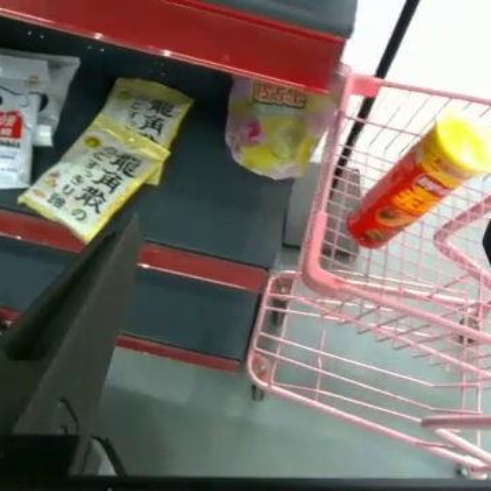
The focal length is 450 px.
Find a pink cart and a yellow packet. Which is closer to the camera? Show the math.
Pink cart: pixel (347, 343), depth ~ 118.6 cm
Yellow packet: pixel (79, 192), depth ~ 64.2 cm
Comparison: 64.2 < 118.6
Closer to the camera: yellow packet
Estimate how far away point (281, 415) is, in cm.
106.3
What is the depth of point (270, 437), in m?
1.042
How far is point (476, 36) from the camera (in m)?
1.939
